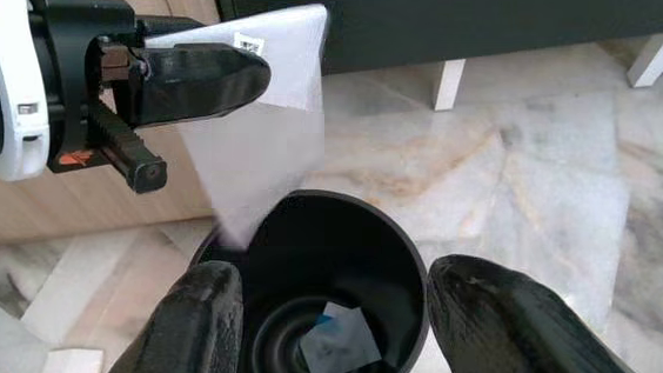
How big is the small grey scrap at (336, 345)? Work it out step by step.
Physical size ≈ 11.6 cm
Endpoints: (305, 358), (370, 332)
Apparent size = √((370 − 305)² + (358 − 332)²) = 70 px
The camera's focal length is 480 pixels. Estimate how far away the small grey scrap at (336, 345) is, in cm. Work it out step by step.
Depth = focal length × physical size ÷ apparent size = 480 × 11.6 ÷ 70 = 79.5 cm
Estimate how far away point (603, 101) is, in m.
0.929
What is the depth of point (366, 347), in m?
0.771
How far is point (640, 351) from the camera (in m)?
0.739
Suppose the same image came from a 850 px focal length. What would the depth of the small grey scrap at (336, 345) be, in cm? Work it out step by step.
Depth = focal length × physical size ÷ apparent size = 850 × 11.6 ÷ 70 = 140.9 cm
